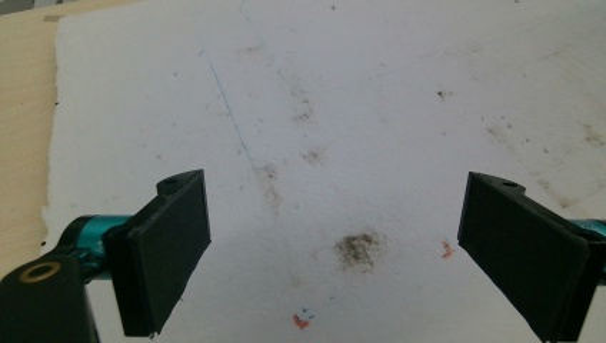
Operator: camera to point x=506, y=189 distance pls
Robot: 0.08 m
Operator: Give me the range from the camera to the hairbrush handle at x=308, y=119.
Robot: I can't spot any hairbrush handle.
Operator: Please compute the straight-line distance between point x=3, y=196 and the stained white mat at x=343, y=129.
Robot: 0.25 m
